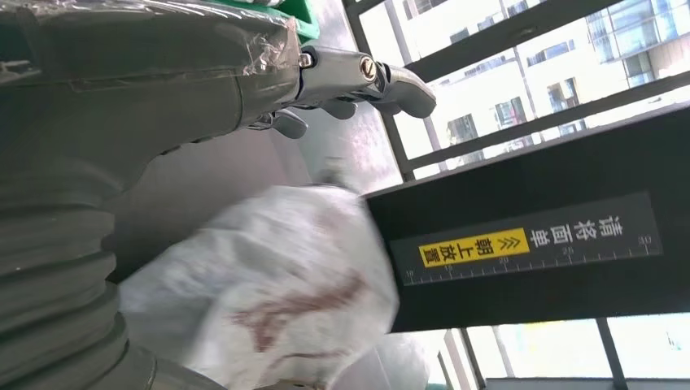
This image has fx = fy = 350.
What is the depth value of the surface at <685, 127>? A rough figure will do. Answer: 23 centimeters
